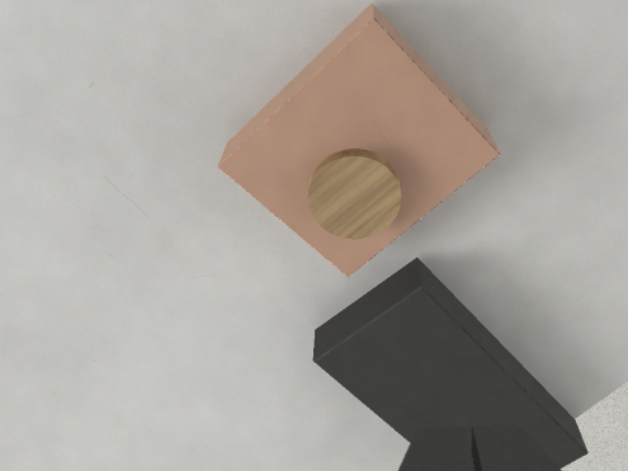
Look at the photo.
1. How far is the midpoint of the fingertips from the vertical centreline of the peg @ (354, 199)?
around 46 mm
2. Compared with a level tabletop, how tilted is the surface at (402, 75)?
around 0 degrees
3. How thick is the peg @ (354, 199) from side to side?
around 33 mm
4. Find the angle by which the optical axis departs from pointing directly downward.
around 31 degrees
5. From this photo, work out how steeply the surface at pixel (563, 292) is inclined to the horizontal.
around 0 degrees
